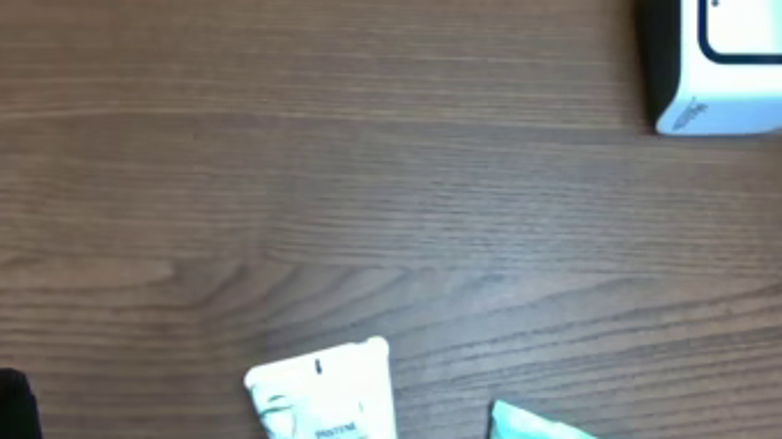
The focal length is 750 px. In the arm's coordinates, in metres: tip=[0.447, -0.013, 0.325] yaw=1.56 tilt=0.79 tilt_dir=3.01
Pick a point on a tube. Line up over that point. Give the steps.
Tube: at (318, 391)
Going straight down, the gripper lands at: (336, 404)
Gap right in the picture ≈ -0.009 m
Gap up in the picture ≈ 0.006 m
Picture right, in the arm's axes = (cos(yaw), sin(yaw)) = (cos(1.56), sin(1.56)) = (0.011, 1.000)
Picture up, in the arm's axes = (-sin(yaw), cos(yaw)) = (-1.000, 0.011)
Move = gap right · picture right + gap up · picture up = -0.009 · (0.011, 1.000) + 0.006 · (-1.000, 0.011) = (-0.006, -0.009) m
Target = tip + move = (0.447, -0.013) + (-0.006, -0.009) = (0.441, -0.022) m
Distance to move = √((-0.006)² + (-0.009)²) = 0.011 m
Already lined up (within 0.02 m)? 0.011 < 0.02, so yes
